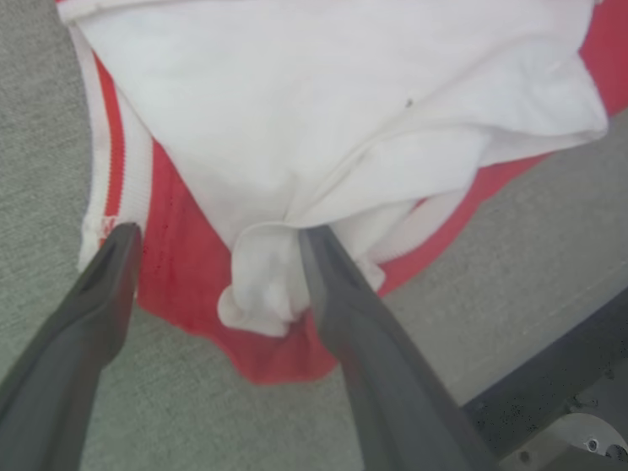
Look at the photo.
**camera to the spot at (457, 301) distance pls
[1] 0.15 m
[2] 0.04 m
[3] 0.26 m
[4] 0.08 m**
1

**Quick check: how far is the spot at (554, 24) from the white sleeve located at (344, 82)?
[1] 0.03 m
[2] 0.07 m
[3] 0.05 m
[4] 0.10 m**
2

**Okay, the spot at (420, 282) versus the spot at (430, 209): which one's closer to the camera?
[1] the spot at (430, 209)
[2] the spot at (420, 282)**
1

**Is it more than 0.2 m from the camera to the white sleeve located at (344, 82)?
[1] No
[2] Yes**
1

